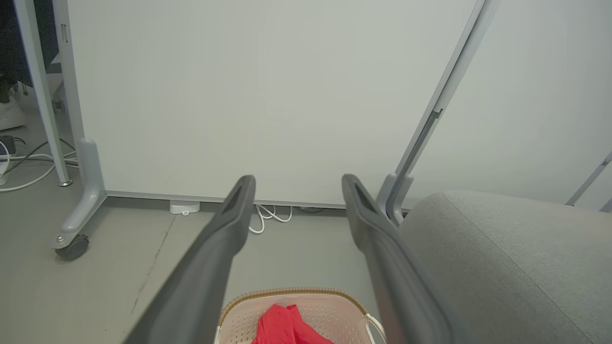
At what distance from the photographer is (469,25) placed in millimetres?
653

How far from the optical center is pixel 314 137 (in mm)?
724

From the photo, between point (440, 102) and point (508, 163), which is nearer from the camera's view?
point (440, 102)

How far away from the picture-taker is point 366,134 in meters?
0.757

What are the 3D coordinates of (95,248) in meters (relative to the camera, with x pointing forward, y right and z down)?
(0.584, -0.553, 0.219)

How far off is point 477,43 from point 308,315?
876 millimetres

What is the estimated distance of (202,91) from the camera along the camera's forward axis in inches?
23.14

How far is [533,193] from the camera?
109.9 cm

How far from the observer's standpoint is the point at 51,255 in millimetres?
536

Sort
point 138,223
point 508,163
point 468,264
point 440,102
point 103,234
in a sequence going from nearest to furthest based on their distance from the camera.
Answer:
1. point 468,264
2. point 103,234
3. point 138,223
4. point 440,102
5. point 508,163

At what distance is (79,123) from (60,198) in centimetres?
31.6

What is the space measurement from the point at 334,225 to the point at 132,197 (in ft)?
2.251

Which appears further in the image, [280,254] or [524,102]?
[524,102]

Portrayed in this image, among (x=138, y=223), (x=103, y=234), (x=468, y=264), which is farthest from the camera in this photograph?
(x=138, y=223)

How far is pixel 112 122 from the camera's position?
1.896 ft

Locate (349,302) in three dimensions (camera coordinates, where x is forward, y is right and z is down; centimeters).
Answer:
(47.5, 8.8, 28.4)

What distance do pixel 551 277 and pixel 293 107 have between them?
2.113 ft

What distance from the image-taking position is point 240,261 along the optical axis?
664 mm

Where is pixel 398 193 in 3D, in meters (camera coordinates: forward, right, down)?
(0.923, 0.364, 0.115)

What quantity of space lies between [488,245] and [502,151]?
667 millimetres

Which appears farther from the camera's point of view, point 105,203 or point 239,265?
point 105,203

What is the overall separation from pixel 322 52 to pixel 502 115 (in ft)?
2.357

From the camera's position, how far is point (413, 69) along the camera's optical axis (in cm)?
68.0
